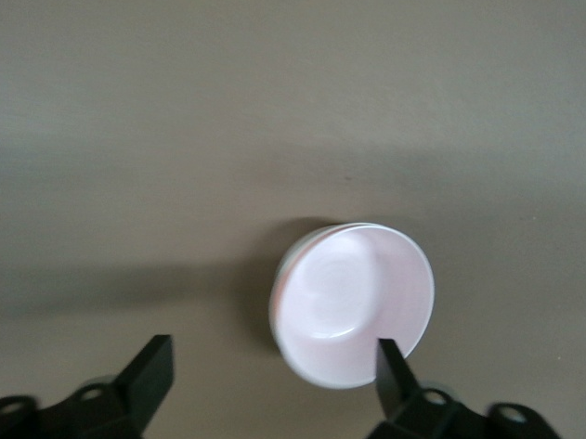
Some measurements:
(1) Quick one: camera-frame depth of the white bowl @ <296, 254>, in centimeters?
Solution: Depth: 24.7 cm.
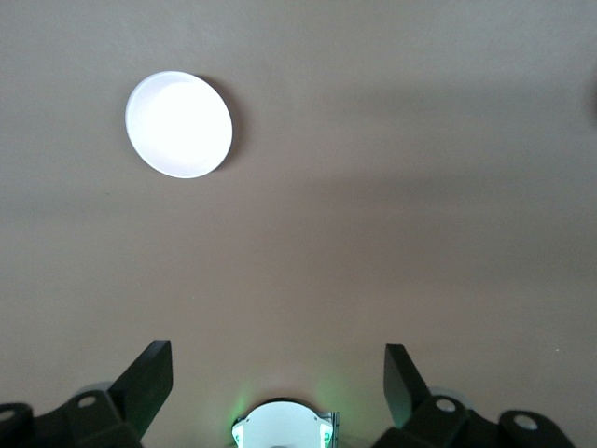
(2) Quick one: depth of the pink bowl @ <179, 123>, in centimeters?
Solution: Depth: 44.2 cm.
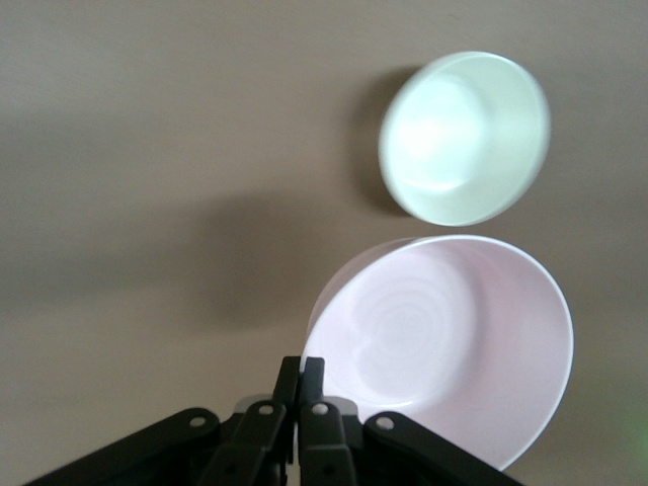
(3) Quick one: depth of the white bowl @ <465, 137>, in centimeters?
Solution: Depth: 29.1 cm.
